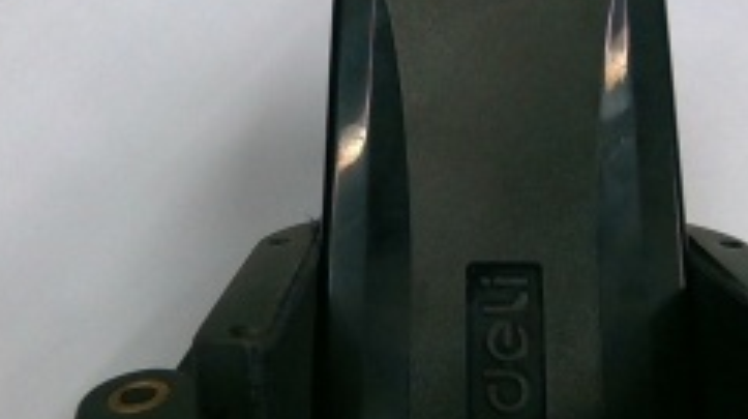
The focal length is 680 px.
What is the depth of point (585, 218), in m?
0.083
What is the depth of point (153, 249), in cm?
15.9
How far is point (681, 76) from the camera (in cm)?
17.2
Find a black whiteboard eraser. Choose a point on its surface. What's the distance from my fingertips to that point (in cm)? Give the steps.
Where the fingertips would meet: pixel (495, 274), depth ≈ 11.4 cm
Black whiteboard eraser: pixel (501, 277), depth ≈ 8.2 cm
Forward = object depth - fingertip depth = 8.2 - 11.4 = -3.2 cm
Right of the fingertips ≈ -0.2 cm
Down from the fingertips ≈ -0.2 cm
Distance = √(forward² + right² + down²) = √((-3.2)² + (-0.2)² + (-0.2)²) = 3.2 cm
